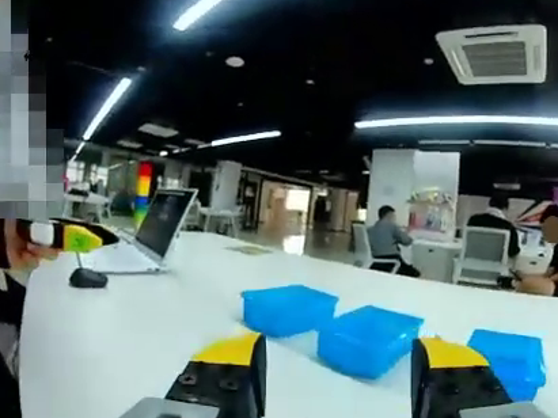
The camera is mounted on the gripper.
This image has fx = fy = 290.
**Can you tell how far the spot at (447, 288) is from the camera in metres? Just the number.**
0.85

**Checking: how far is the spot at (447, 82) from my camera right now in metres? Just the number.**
2.55

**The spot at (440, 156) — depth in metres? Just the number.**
3.76

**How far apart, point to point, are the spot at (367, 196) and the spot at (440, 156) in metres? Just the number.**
1.40

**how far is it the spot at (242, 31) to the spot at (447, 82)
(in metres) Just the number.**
2.29

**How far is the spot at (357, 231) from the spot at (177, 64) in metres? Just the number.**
3.10

